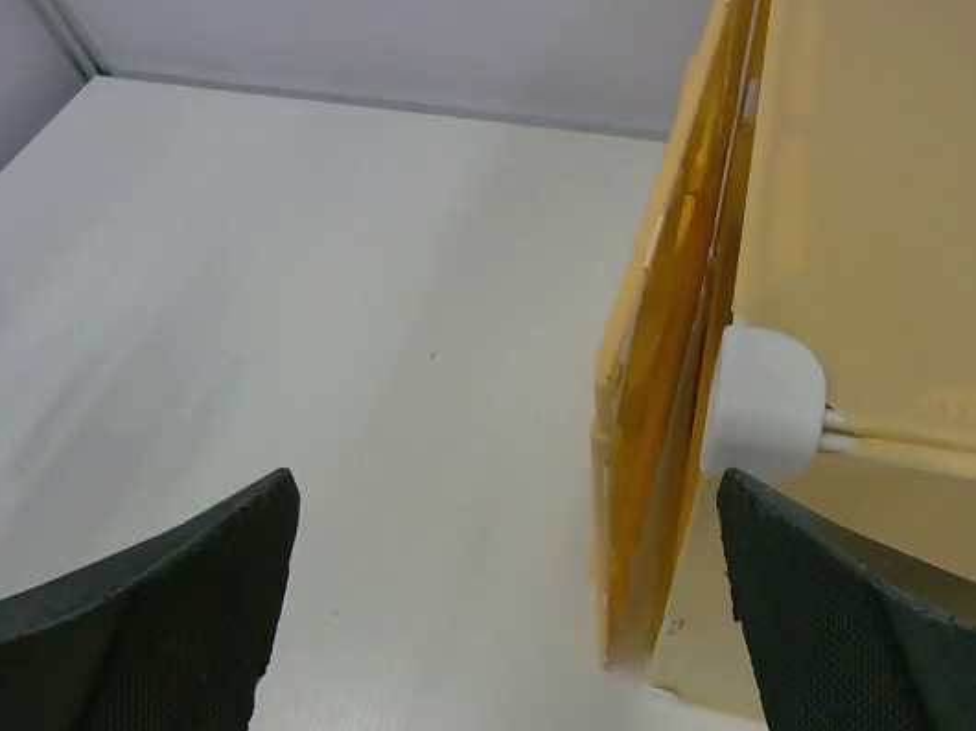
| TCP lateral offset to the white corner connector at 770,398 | 5.8 cm right |
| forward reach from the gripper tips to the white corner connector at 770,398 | 1.7 cm |
